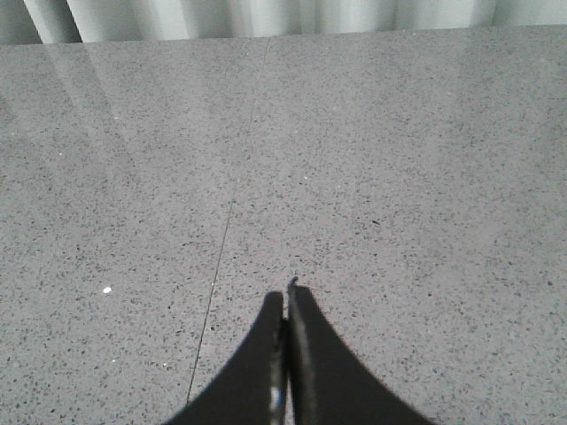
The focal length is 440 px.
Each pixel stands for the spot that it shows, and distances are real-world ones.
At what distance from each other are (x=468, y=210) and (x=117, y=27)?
56.3 centimetres

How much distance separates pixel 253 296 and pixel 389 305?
95 mm

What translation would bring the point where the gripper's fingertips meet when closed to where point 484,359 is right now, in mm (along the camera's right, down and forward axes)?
(121, 64, 152)

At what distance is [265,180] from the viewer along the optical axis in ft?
1.316

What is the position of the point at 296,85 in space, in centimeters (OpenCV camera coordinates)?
(1.9, -13.9, 52.1)

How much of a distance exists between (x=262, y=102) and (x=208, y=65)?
12.2cm

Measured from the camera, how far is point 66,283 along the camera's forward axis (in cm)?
33.2

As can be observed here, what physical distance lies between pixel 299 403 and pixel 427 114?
0.422 metres

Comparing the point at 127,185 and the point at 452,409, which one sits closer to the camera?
the point at 452,409

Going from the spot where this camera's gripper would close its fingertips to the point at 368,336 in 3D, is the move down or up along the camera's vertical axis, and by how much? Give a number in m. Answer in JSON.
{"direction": "down", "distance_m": 0.055}

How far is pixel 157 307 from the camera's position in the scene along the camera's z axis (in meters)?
0.312

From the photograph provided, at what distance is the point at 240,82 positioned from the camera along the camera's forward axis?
20.99 inches

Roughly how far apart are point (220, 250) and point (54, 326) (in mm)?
126

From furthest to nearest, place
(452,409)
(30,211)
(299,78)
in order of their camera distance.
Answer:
(299,78) → (30,211) → (452,409)

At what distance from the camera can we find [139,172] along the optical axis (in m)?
0.422

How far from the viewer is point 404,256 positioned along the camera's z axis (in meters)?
0.328

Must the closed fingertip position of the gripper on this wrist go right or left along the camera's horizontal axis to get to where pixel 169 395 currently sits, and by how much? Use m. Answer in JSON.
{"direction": "left", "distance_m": 0.070}

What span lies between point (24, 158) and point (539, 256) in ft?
1.563

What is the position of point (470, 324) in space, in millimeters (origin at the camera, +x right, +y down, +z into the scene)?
(124, 80, 286)

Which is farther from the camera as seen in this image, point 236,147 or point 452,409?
point 236,147

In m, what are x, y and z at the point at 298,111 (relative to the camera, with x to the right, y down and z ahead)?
(0.019, -0.100, 0.481)

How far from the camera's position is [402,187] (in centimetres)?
38.2

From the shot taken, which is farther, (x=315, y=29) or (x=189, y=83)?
(x=315, y=29)

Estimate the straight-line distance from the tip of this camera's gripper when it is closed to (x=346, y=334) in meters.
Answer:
0.183

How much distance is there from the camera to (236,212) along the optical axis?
1.225 feet

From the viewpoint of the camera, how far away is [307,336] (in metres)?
0.087

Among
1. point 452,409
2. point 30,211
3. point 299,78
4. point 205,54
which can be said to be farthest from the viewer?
point 205,54
